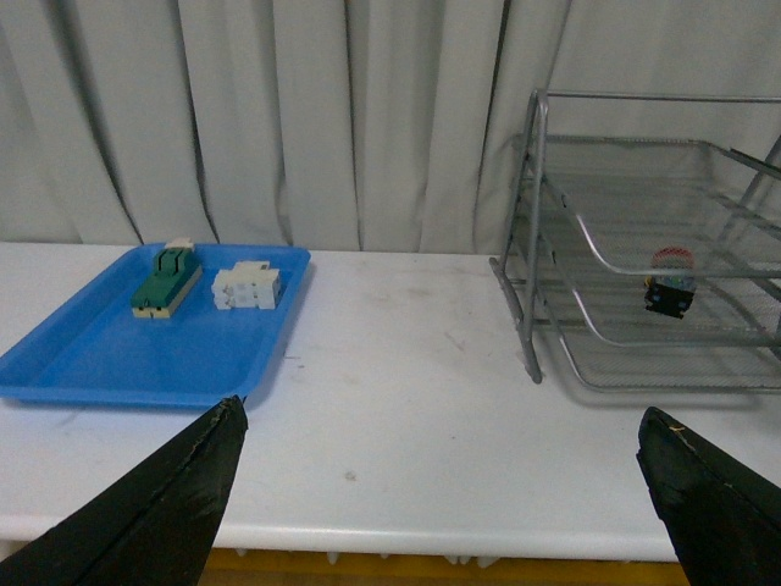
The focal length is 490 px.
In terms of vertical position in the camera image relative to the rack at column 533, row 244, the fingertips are further down.
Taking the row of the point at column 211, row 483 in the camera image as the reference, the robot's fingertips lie above it.
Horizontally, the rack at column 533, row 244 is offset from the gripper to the right.
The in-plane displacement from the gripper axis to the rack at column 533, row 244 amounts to 6 in right and 5 in down.
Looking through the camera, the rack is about 20 in away.
